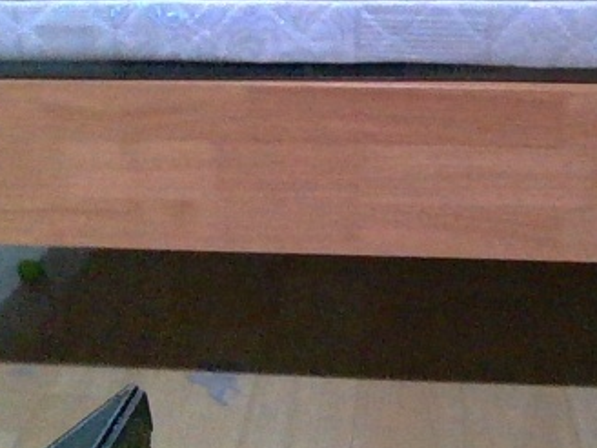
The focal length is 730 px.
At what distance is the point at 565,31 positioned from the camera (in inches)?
23.31

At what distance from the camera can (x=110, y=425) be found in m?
0.092

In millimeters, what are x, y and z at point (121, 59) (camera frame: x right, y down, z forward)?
(-155, -146, 670)

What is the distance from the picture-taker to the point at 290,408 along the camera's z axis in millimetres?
854

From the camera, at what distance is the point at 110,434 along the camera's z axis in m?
0.091

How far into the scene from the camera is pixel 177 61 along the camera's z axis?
66.6cm

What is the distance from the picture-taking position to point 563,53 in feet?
1.969

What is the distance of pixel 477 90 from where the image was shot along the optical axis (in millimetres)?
604

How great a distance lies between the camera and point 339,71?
64.0cm

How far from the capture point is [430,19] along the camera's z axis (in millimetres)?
605
